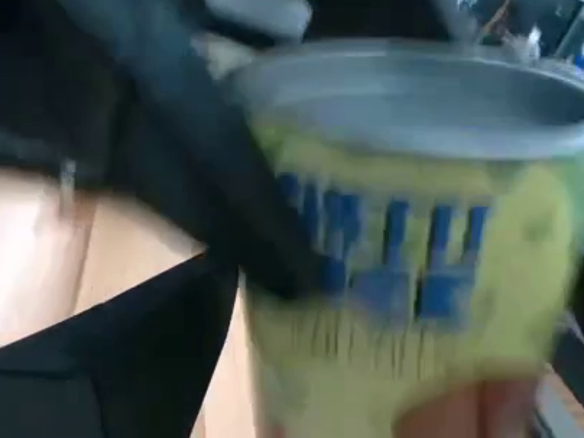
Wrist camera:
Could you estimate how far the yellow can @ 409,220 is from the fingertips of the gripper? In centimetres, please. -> 4.8 cm
